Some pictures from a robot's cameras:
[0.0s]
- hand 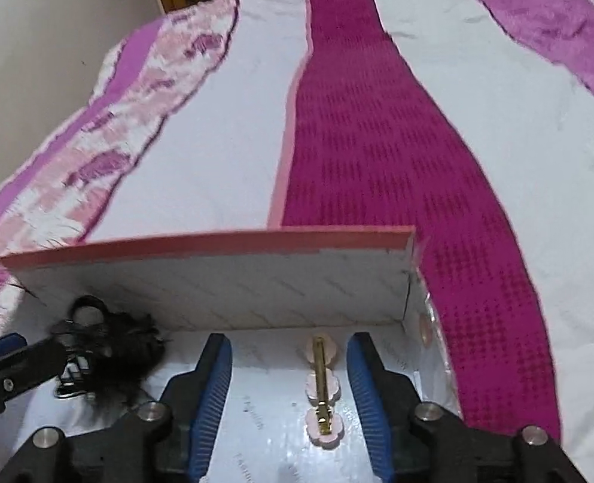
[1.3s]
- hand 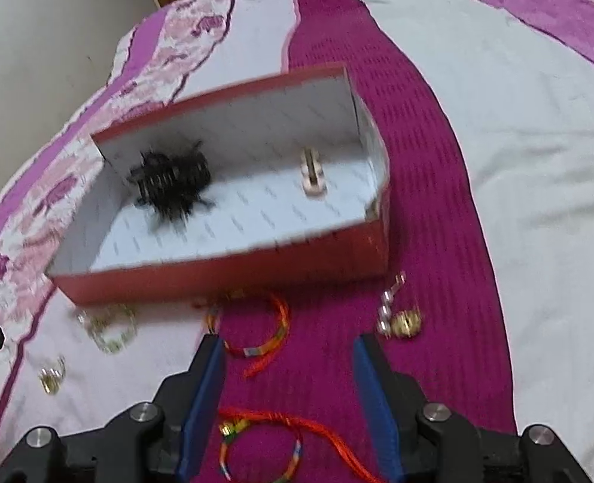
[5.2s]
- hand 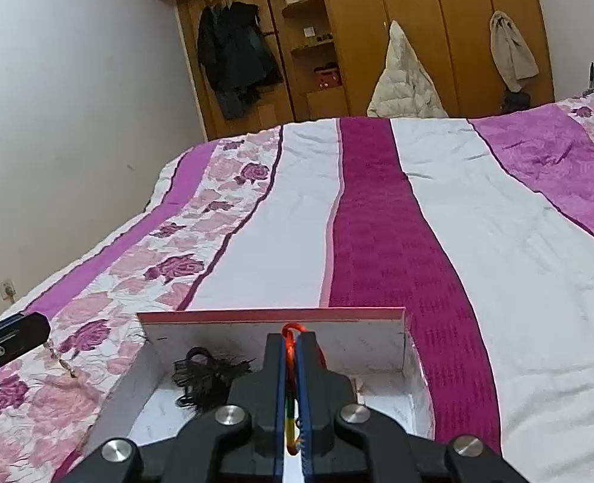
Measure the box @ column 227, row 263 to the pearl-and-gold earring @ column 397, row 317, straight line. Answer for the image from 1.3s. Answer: ~106 mm
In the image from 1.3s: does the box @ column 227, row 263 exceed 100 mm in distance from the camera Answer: Yes
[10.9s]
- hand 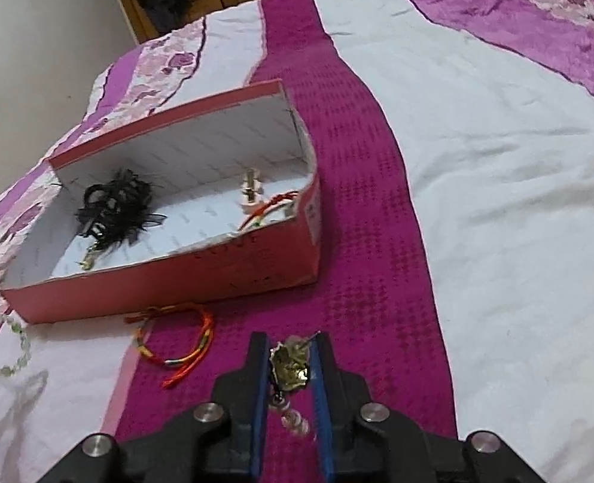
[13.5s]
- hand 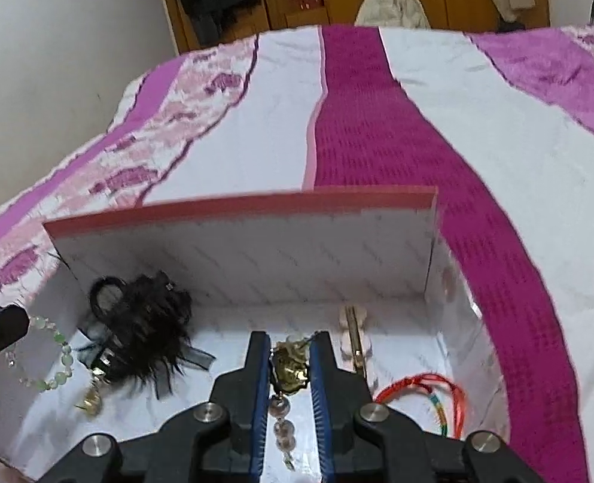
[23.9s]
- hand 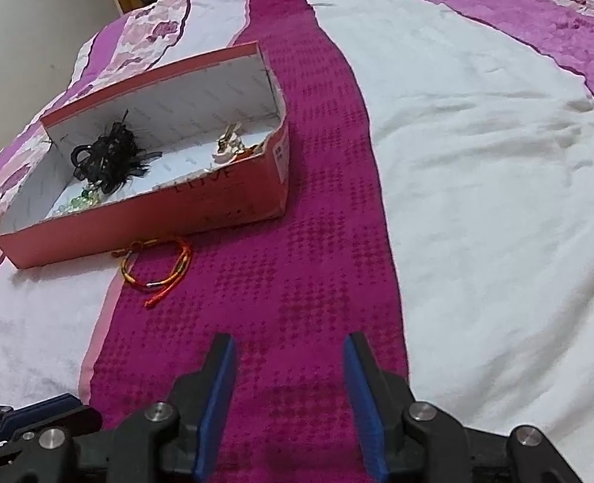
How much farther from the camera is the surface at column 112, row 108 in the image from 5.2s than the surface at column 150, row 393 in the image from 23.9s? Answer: 1933 mm
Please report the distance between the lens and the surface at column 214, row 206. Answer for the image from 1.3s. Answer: ~325 mm
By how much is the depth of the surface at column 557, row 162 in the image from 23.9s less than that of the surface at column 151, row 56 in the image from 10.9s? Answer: 861 mm
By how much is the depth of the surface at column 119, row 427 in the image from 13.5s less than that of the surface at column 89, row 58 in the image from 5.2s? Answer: 1697 mm
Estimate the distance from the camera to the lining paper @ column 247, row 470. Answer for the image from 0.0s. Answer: ~160 mm
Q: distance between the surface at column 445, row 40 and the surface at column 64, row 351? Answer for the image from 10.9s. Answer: ~728 mm
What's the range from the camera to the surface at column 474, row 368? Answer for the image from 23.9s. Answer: ~138 mm
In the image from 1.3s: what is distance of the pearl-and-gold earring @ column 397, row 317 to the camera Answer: ~202 mm
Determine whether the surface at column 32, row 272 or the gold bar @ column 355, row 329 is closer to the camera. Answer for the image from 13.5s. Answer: The gold bar @ column 355, row 329
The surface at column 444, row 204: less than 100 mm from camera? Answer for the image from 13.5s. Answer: No
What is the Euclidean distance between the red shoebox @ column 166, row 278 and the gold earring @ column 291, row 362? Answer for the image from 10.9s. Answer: ~128 mm
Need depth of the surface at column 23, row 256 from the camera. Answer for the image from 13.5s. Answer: ~358 mm
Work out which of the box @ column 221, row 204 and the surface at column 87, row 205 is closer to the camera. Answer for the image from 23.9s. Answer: The box @ column 221, row 204
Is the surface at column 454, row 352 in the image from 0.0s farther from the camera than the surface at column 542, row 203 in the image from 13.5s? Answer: No
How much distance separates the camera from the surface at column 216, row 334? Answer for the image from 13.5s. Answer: ~231 mm
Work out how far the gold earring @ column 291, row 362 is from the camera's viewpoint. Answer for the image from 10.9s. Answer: ~112 mm
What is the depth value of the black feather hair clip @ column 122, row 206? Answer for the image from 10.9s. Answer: ~315 mm
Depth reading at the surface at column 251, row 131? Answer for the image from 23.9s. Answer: ~347 mm
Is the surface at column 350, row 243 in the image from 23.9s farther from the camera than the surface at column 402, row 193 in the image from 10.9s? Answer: No
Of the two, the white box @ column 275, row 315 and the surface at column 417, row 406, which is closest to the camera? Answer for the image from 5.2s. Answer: The surface at column 417, row 406
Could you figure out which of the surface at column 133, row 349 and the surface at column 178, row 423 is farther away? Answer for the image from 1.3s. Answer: The surface at column 133, row 349
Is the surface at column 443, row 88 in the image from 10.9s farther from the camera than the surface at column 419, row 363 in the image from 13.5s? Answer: Yes
